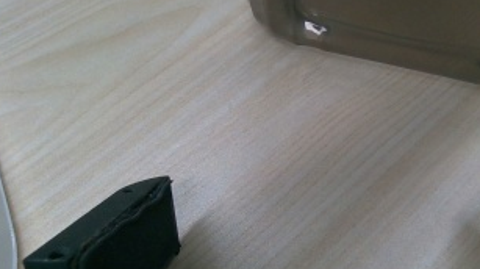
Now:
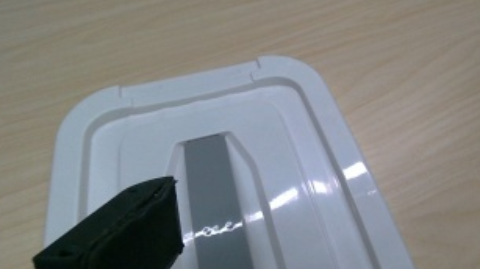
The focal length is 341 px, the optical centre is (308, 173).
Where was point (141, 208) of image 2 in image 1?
on the gripper
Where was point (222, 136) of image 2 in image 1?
out of view
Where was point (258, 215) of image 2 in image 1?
out of view
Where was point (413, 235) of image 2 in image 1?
[14, 94]
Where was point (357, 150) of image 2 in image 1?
out of view
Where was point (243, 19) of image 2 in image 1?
out of view
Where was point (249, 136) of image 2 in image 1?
out of view
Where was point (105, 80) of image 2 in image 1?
out of view
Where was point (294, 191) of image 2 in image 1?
out of view
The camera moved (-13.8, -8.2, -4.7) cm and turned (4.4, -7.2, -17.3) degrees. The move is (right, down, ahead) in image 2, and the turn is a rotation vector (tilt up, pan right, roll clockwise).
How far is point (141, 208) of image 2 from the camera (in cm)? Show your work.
Same point in image 1: it moves with the camera, so can't triangulate
Estimated depth ≈ 7.3 cm
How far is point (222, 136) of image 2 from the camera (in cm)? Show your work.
Same point in image 1: out of view, so can't triangulate
Estimated depth ≈ 21.1 cm
